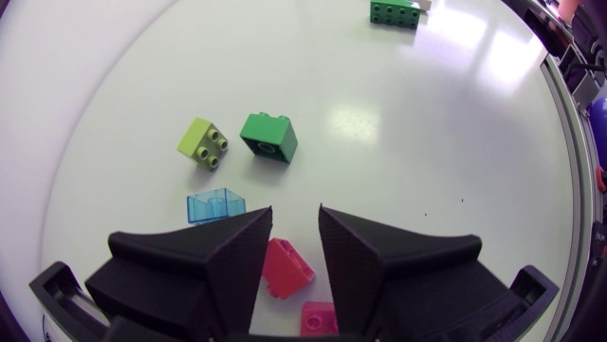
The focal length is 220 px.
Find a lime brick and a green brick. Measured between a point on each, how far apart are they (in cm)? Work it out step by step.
Lime brick: pixel (203, 145), depth: about 15.3 cm
Green brick: pixel (393, 12), depth: about 19.6 cm
Gap in the image plane: about 24.7 cm
Depth gap = 19.6 - 15.3 = 4.3 cm
Distance = sqrt(gap in the image plane^2 + depth gap^2) = sqrt(24.7^2 + 4.3^2) = 25.1 cm
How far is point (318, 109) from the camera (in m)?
0.177
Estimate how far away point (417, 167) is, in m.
0.141
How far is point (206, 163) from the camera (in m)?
0.163
